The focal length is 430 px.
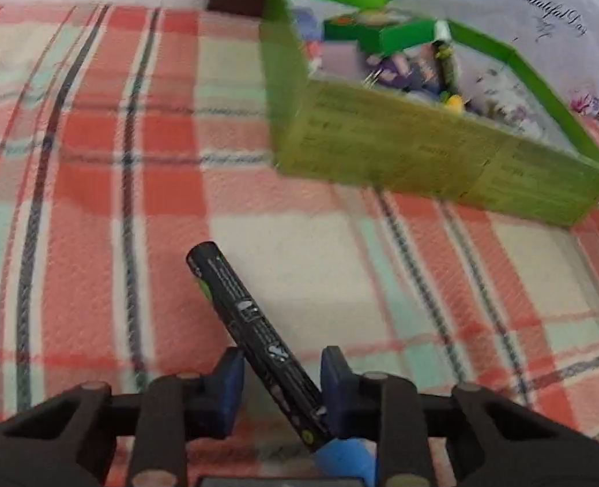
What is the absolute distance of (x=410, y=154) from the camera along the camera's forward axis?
237mm

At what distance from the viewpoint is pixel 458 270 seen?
242 millimetres

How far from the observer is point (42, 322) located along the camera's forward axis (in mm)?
151

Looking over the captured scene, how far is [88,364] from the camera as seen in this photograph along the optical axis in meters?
0.15

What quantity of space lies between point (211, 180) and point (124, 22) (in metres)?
0.21

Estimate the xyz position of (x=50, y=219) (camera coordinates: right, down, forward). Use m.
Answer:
(-0.118, -0.012, 0.179)

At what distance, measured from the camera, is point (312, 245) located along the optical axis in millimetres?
219

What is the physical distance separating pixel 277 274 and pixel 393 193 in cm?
10.3

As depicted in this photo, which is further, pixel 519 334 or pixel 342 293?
pixel 519 334

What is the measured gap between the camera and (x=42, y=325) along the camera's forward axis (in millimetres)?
150

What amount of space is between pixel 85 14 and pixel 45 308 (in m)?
0.29

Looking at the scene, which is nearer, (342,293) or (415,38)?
(342,293)

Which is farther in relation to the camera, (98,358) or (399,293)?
(399,293)

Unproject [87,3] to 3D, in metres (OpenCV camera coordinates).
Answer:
(-0.200, -0.233, 0.330)

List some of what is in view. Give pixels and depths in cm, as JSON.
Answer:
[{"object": "plaid cloth", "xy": [60, 231], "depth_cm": 17.8}]

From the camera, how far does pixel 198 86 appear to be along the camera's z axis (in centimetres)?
27.9

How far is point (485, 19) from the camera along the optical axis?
43.1 centimetres

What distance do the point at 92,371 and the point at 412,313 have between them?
0.15 m
